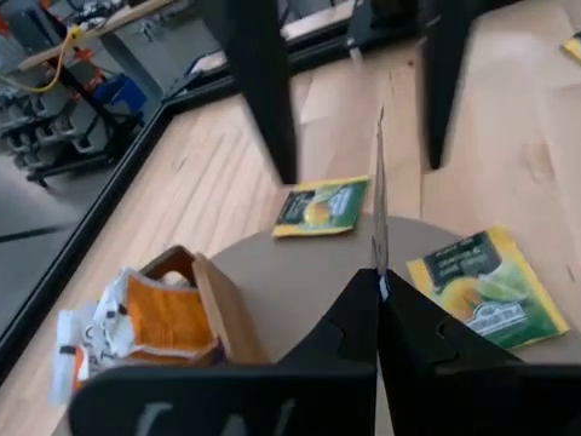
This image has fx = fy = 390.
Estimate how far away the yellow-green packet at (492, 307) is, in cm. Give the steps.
Real size ≈ 7.3 cm
Edge pixels: (452, 244), (518, 346)
Apparent size = √((518 - 452)² + (346 - 244)²) = 121 px
Depth = focal length · real size / apparent size = 390 · 7.3 / 121 = 23.5 cm
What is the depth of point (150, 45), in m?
3.811
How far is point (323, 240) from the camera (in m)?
0.309
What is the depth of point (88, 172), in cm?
277.6
